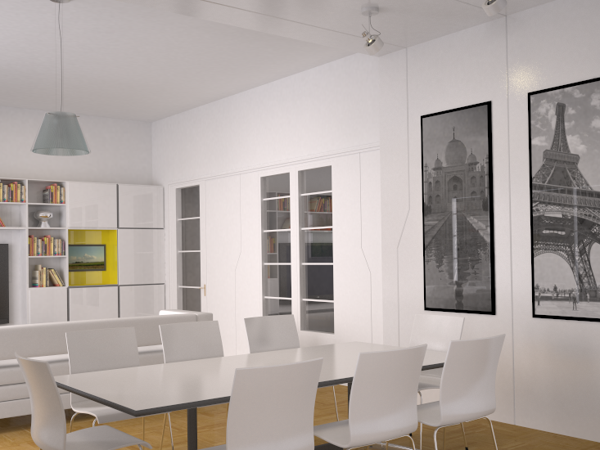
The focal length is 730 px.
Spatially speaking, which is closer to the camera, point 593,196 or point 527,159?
point 593,196

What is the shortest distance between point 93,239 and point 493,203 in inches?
257

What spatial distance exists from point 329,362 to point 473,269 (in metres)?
2.10

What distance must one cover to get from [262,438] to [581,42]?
392 cm

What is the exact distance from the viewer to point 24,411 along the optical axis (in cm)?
592

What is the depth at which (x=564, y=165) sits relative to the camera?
5.48 meters

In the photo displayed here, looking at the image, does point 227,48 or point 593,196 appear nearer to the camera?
point 593,196

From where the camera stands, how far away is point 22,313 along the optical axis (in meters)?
9.85

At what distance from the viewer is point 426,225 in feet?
21.6

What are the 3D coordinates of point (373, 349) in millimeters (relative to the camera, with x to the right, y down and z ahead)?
(520, 882, 5101)

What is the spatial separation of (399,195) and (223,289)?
11.7 ft

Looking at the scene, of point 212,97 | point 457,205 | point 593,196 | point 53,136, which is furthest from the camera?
point 212,97

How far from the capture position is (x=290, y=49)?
7455 mm

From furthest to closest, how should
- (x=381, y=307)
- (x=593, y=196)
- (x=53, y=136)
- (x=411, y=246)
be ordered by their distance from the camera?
(x=381, y=307) → (x=411, y=246) → (x=53, y=136) → (x=593, y=196)

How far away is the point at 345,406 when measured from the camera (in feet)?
21.8

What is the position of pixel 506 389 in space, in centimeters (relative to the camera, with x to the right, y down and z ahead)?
(168, 134, 588)

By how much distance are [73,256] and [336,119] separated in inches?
185

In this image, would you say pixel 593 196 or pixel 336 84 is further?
pixel 336 84

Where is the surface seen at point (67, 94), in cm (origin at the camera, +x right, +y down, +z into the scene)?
(-297, -167, 934)

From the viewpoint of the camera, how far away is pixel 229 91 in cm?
929

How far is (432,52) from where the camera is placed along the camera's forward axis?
21.6 ft

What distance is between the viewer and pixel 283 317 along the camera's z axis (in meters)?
5.73

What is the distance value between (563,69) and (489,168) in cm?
98
